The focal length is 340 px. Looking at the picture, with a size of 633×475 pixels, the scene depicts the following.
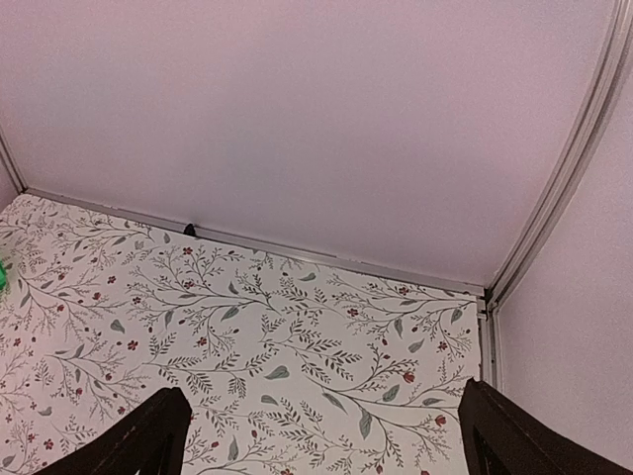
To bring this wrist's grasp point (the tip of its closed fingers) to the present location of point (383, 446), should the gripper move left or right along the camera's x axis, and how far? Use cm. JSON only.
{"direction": "right", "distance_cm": 7.7}

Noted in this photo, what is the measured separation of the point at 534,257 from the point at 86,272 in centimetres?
74.6

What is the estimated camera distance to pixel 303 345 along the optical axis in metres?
0.444

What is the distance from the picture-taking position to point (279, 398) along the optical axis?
1.271 feet

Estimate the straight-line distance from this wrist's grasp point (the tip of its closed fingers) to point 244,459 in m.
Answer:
0.325

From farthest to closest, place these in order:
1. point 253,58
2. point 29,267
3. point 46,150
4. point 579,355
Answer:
point 46,150, point 29,267, point 253,58, point 579,355

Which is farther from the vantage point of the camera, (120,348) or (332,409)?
(120,348)

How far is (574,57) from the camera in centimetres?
27.0

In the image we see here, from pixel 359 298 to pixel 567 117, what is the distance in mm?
390

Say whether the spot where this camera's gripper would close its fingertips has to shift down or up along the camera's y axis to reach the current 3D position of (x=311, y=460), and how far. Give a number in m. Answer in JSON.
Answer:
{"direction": "down", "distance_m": 0.209}

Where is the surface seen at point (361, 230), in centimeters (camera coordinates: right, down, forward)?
(6.8, -0.8, 52.8)

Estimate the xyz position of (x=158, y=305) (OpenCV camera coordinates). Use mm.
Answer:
(-245, 108, 473)

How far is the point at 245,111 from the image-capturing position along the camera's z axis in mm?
432

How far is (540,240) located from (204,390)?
0.509 metres

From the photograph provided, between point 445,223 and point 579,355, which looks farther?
point 445,223

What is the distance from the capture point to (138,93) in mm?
443

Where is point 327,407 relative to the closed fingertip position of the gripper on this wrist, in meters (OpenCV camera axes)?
(0.011, 0.160, 0.288)

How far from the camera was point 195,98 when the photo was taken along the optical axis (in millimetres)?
433

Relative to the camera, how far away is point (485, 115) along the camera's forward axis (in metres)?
0.355

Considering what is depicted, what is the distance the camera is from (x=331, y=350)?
440 millimetres

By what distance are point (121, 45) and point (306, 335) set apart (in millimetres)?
510

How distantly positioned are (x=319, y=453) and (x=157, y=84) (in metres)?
0.542

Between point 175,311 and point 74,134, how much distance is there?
0.420 metres

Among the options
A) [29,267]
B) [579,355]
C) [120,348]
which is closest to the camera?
[579,355]

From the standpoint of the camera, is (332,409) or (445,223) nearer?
(332,409)

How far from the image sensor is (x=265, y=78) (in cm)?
39.3

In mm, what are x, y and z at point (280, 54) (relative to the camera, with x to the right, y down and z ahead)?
(-46, -219, 368)
